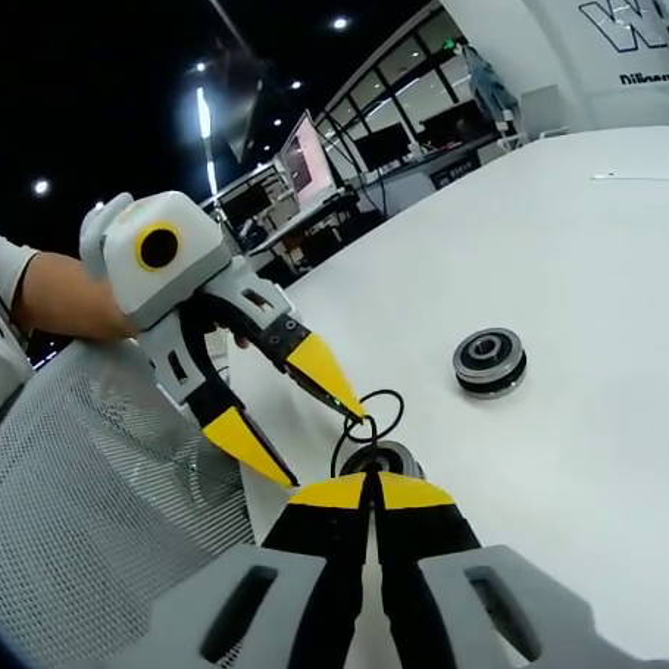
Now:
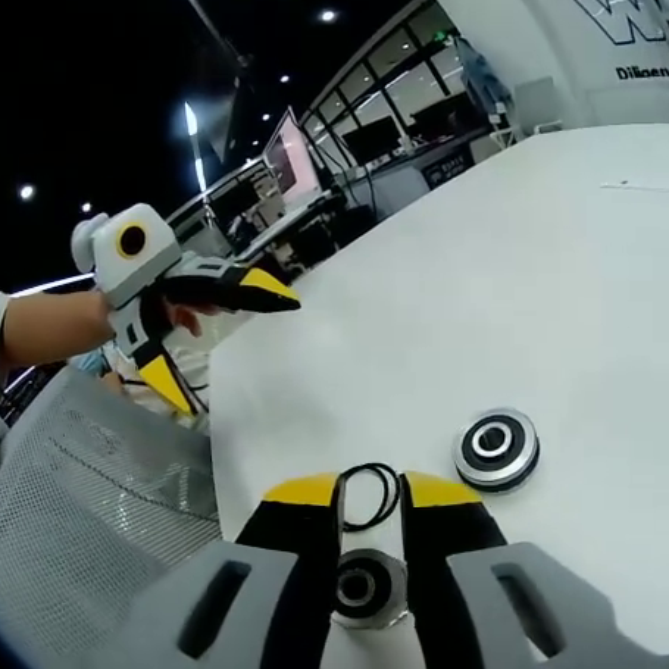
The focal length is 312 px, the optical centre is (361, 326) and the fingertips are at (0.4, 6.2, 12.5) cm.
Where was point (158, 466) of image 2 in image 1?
[178, 432]
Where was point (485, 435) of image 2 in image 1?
[480, 345]
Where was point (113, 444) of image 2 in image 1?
[135, 408]
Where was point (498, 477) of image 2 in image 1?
[487, 374]
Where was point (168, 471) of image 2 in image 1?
[188, 437]
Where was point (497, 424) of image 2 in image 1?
[490, 337]
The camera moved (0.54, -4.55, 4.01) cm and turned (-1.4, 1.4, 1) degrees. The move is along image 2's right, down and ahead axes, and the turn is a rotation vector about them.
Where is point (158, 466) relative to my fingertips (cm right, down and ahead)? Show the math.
Match in image 1: (178, 432)
Lens distortion: too large to triangulate
Depth by eye ≈ 22.1 cm
Right of the camera ≈ -18.7 cm
Down from the camera ≈ 12.9 cm
Offset = (right, down, depth) − fingertips = (-18.7, 12.9, 22.1) − (0.4, 6.2, 12.5) = (-19.1, 6.7, 9.6) cm
Between the fingers? no
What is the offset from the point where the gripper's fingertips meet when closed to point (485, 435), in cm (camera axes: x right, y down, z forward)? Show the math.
Match in image 1: (480, 345)
Lens distortion: too large to triangulate
Depth by eye ≈ 13.4 cm
Right of the camera ≈ 5.9 cm
Down from the camera ≈ 5.2 cm
Offset = (right, down, depth) − fingertips = (5.9, 5.2, 13.4) − (0.4, 6.2, 12.5) = (5.5, -1.0, 0.9) cm
Between the fingers? no
